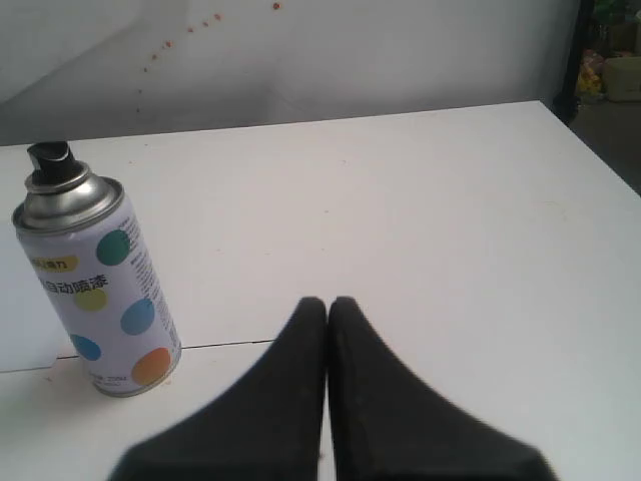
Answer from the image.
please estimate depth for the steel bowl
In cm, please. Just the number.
not found
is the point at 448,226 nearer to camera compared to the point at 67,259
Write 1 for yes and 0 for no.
0
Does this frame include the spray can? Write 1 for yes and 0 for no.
1
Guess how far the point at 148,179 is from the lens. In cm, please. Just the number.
59.1
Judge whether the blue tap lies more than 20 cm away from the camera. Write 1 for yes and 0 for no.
not visible
